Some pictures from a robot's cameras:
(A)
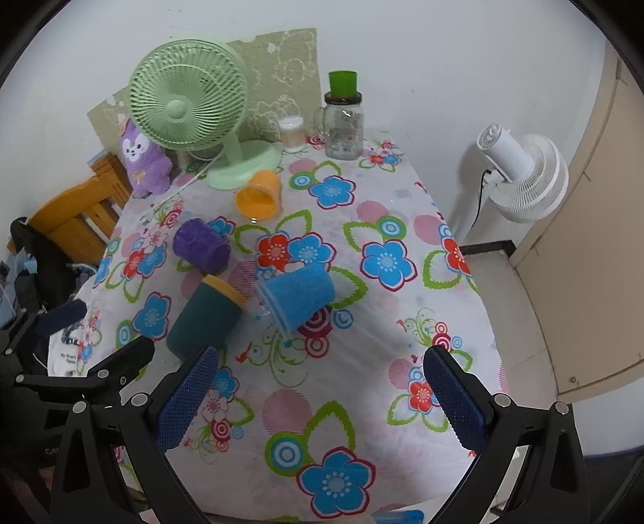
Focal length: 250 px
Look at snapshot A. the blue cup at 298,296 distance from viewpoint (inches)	10.4
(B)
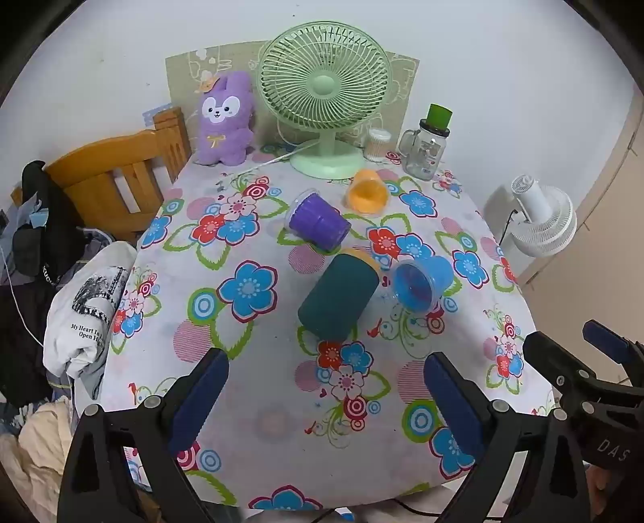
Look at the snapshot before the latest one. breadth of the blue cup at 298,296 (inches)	2.2
